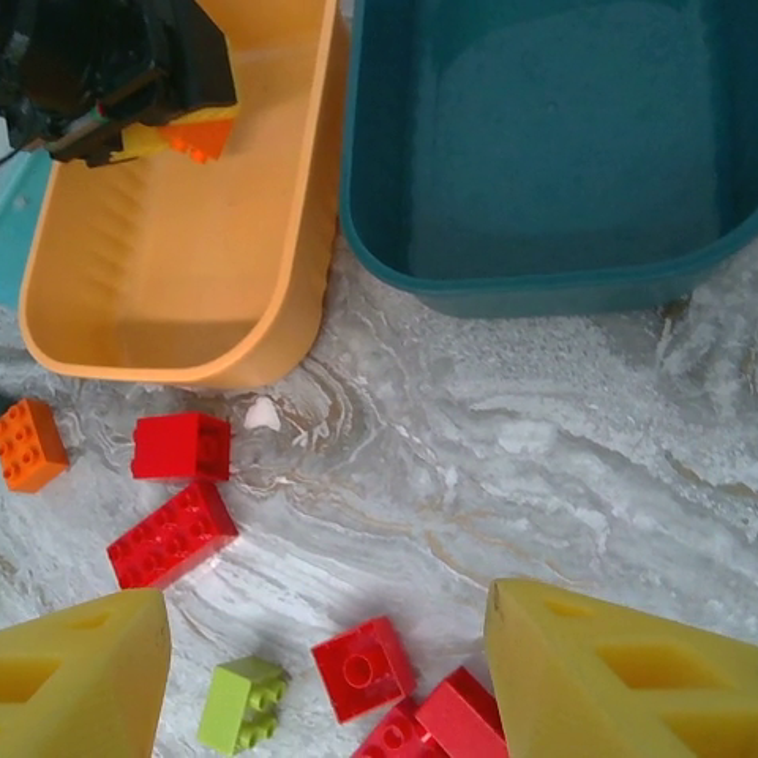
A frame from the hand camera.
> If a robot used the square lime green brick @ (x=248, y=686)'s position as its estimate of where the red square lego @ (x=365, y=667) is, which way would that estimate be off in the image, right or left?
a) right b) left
b
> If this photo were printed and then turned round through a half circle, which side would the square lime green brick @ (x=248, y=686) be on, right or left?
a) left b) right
b
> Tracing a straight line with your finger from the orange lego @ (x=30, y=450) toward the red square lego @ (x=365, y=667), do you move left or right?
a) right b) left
a
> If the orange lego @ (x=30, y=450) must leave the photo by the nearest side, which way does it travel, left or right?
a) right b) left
b
